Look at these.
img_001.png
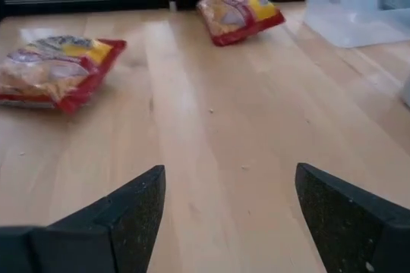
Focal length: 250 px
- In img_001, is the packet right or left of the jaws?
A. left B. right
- A.
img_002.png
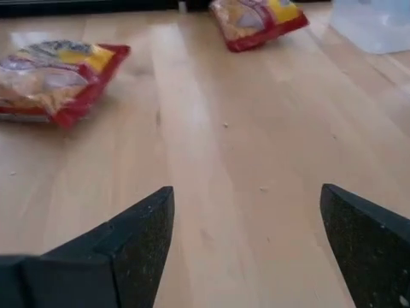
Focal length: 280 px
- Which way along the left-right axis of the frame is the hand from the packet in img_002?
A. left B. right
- B.
